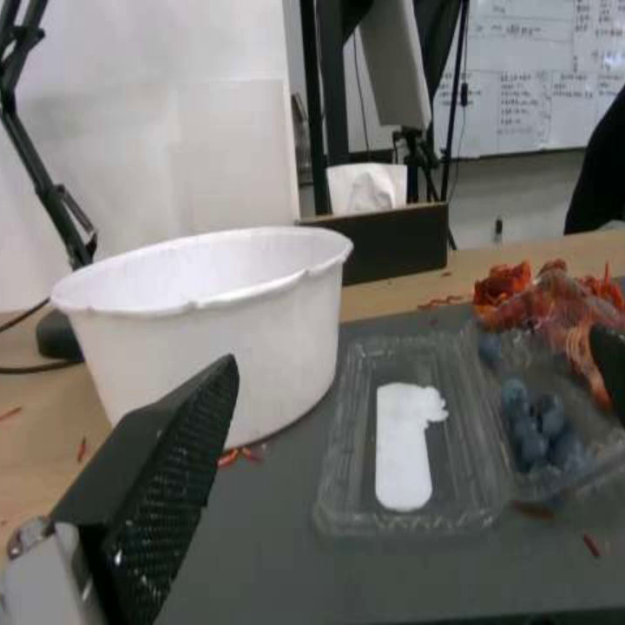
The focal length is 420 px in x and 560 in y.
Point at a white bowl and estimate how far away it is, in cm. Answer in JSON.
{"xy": [211, 305], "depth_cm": 25.1}
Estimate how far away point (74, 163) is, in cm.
61.4
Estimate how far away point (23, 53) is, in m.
0.47
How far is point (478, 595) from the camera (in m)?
0.19
